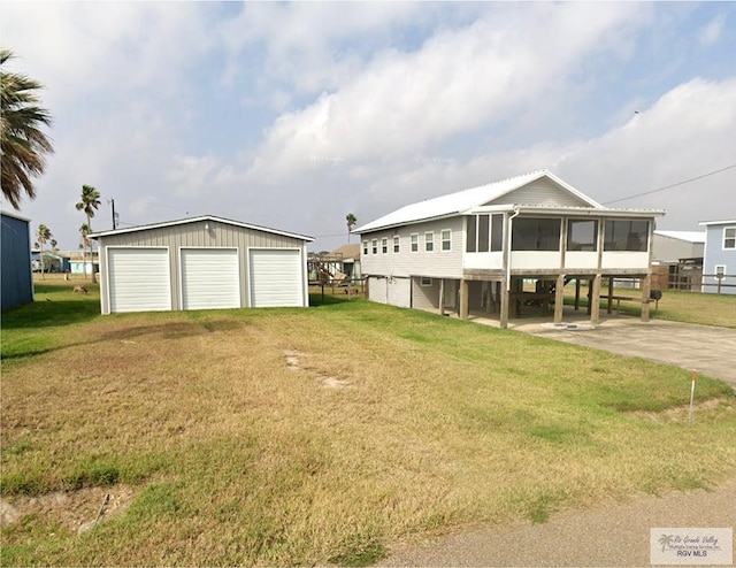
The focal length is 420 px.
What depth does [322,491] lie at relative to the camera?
3.54m

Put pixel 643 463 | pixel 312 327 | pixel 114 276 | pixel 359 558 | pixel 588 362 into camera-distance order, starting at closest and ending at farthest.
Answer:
pixel 359 558, pixel 643 463, pixel 588 362, pixel 312 327, pixel 114 276

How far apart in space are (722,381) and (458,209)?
10687 millimetres

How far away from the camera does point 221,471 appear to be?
384cm

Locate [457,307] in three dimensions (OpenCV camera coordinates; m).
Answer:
(4.20, 1.11, 19.73)

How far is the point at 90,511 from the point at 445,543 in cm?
282

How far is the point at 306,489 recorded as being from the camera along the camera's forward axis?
3572 mm

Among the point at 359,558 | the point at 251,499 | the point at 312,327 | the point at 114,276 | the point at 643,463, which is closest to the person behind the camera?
the point at 359,558

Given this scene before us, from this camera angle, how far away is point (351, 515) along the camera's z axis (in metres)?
3.22

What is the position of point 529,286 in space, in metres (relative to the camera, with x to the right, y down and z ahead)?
(13.14, 0.23, 34.03)

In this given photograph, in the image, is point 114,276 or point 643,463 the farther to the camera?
point 114,276

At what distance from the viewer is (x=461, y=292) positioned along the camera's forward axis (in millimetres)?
16234

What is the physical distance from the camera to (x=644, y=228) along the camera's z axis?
15.4 meters

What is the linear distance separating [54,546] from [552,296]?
17626 mm

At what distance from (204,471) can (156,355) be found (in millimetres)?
5633

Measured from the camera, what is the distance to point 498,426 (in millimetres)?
5086

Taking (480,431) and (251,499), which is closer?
(251,499)

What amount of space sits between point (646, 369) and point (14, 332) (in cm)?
1510

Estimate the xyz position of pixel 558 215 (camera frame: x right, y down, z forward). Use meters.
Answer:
(6.41, -2.31, 14.10)

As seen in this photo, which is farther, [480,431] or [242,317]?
[242,317]

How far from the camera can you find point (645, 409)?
19.5 feet

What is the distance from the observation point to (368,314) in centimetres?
1720

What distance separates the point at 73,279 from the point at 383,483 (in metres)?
53.9
